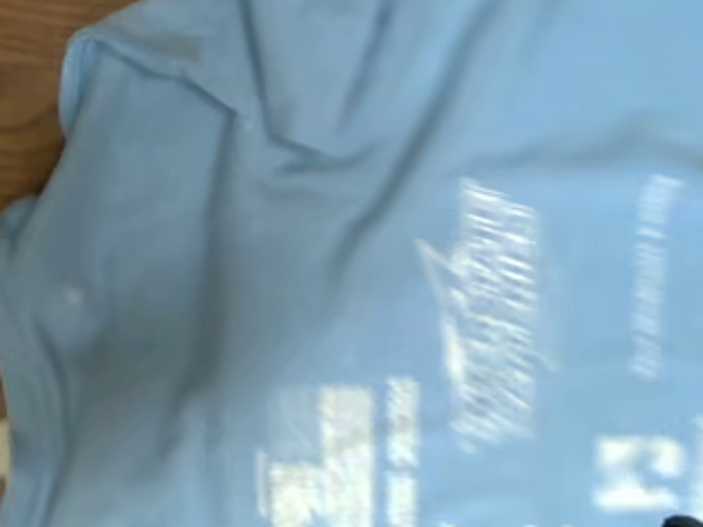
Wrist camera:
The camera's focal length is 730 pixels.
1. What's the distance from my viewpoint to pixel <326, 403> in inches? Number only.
13.2
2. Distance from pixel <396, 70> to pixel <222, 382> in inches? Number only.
6.2
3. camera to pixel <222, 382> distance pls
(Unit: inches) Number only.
12.9
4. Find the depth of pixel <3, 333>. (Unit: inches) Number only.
12.2
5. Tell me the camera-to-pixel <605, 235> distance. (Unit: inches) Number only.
13.4
